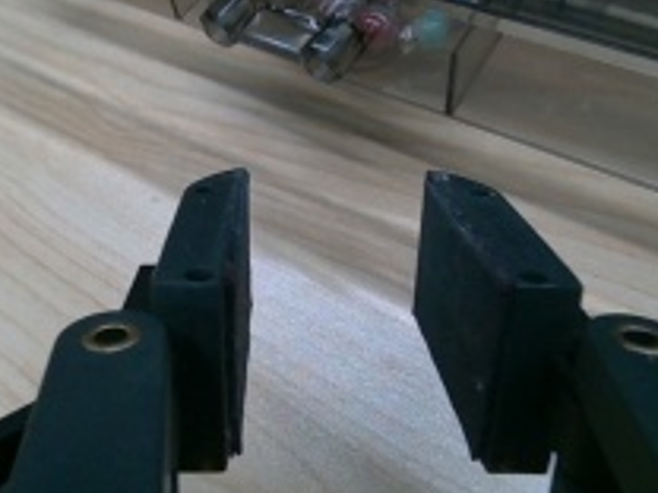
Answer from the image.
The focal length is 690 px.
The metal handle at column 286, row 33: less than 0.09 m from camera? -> no
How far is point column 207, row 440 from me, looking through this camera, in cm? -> Roughly 7.8 cm from the viewpoint.
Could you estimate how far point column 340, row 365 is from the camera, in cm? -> Roughly 14.4 cm from the viewpoint.
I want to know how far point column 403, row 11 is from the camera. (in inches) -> Roughly 5.0 in.
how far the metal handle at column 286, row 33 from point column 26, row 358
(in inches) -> 3.5 in or so.
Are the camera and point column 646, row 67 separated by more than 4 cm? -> yes
